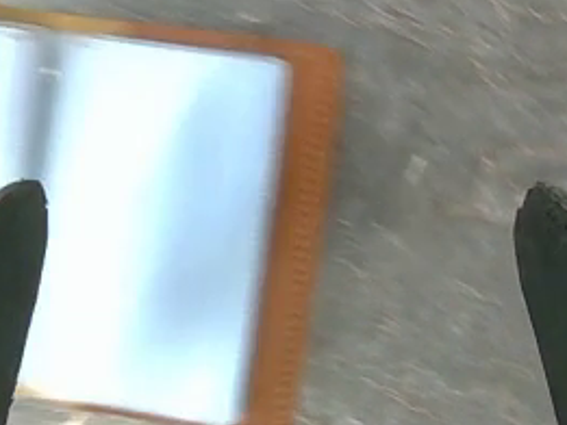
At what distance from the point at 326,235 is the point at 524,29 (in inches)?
3.36

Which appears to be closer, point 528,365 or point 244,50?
point 244,50

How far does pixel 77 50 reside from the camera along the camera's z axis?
8.64 inches

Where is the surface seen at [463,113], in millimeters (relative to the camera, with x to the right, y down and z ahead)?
(54, -30, 251)

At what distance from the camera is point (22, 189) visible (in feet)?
0.467

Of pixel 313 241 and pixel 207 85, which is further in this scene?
pixel 313 241

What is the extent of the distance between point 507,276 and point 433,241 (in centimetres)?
2.6

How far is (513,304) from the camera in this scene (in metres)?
0.263

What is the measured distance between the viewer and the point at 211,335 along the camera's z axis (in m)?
0.228

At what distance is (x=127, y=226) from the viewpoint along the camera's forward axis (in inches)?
9.01

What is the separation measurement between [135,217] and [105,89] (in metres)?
0.035

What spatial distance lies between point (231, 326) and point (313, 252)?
0.037 meters

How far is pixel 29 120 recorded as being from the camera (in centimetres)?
22.1

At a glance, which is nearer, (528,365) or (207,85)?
(207,85)

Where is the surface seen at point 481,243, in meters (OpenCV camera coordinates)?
(0.059, 0.009, 0.258)

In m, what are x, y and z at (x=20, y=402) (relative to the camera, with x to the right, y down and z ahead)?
(-0.073, 0.052, 0.245)

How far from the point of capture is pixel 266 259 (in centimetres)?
22.3

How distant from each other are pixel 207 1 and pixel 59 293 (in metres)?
0.089

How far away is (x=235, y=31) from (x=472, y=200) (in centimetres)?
8.7

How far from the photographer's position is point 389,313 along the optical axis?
0.844ft

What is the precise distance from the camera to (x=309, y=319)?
0.832ft
